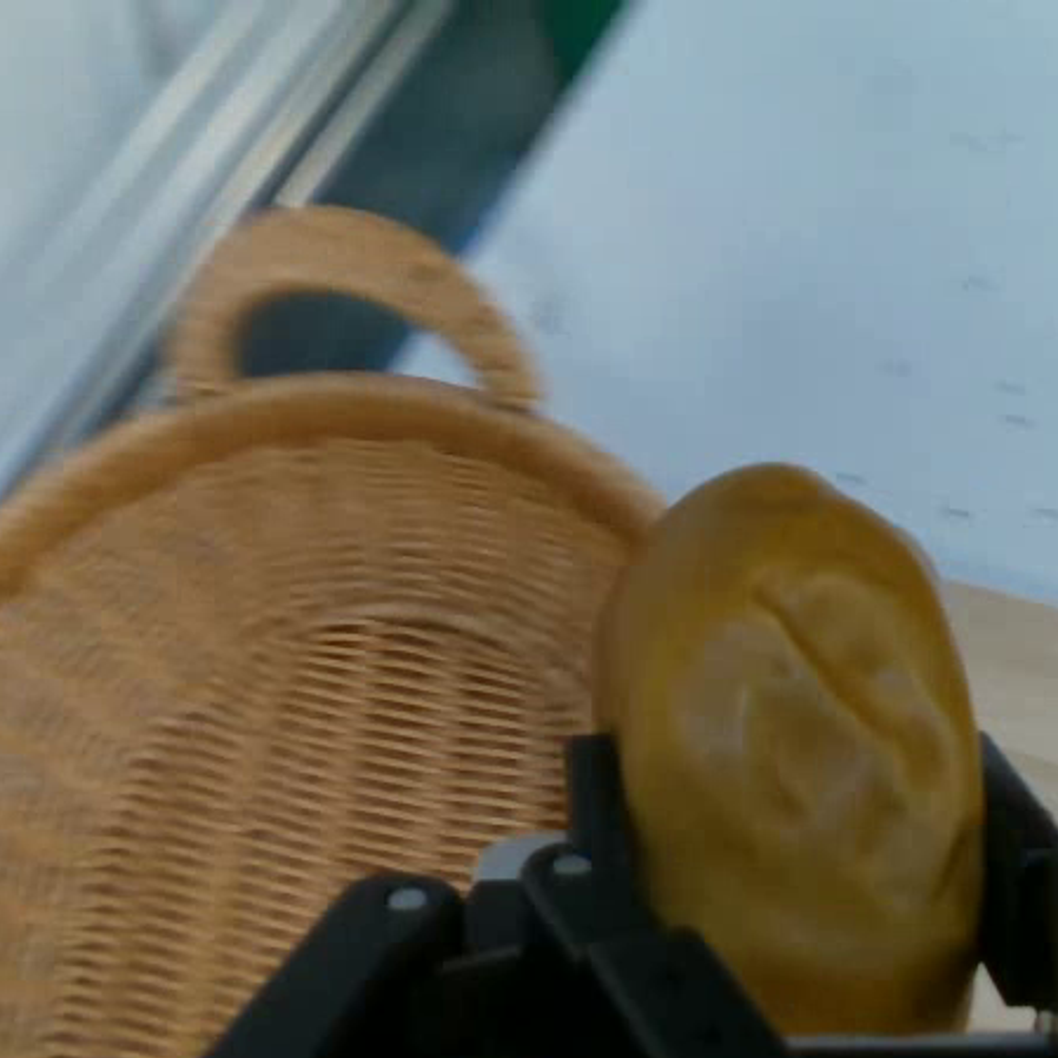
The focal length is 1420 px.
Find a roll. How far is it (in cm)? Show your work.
Position in the image: (797, 734)
Edges: (631, 815), (971, 709)
Apparent size = √((971 - 631)² + (815 - 709)²) = 356 px
Actual size ≈ 4.0 cm
Distance = focal length × actual size / apparent size = 1420 × 4.0 / 356 = 16.0 cm
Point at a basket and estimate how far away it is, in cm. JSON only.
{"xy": [118, 755], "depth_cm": 42.7}
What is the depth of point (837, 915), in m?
0.150
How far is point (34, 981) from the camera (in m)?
0.398
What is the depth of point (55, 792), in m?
0.418
